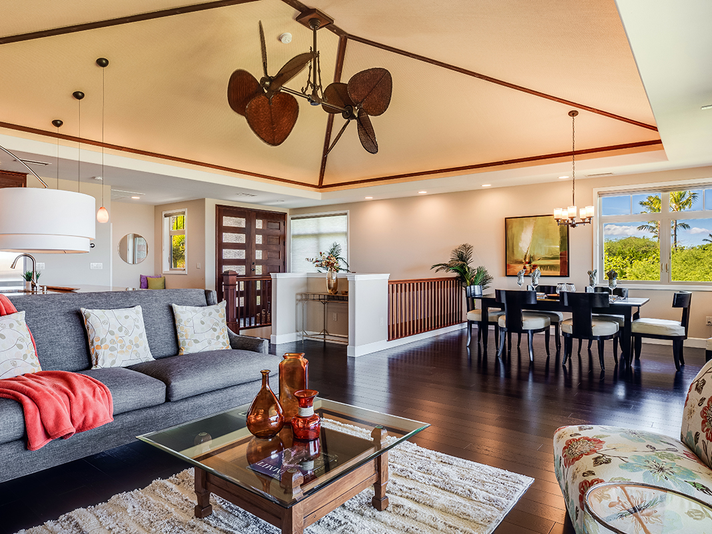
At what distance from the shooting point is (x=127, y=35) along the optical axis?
4552 mm

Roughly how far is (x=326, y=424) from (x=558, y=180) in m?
6.06

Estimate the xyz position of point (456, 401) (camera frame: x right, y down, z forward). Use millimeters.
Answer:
(865, 1166, 3962)

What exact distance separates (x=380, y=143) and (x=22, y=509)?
21.9 ft

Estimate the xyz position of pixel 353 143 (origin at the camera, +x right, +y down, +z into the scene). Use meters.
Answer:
(-0.05, -2.15, 7.91)

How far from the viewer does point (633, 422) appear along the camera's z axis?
11.2 ft

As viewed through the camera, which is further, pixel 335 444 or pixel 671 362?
pixel 671 362

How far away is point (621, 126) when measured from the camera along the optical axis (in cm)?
604

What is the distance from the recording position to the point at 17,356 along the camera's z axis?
2.63m

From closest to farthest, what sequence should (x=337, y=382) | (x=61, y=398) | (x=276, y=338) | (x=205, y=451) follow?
1. (x=205, y=451)
2. (x=61, y=398)
3. (x=337, y=382)
4. (x=276, y=338)

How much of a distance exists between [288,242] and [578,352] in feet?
23.1

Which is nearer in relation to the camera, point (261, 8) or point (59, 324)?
point (59, 324)

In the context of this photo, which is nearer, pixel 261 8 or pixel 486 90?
pixel 261 8

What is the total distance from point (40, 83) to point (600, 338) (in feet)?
22.2

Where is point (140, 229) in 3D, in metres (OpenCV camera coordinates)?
(-5.16, -0.90, 10.69)

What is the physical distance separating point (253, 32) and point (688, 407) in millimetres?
5083

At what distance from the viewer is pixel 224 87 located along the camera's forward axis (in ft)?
19.1

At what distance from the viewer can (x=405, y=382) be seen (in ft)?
15.0

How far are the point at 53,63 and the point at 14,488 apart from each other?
13.9 feet

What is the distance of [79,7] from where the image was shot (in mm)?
3854

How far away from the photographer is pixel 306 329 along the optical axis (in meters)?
7.19

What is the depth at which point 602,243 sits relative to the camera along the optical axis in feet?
23.7

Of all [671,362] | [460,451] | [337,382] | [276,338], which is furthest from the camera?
[276,338]
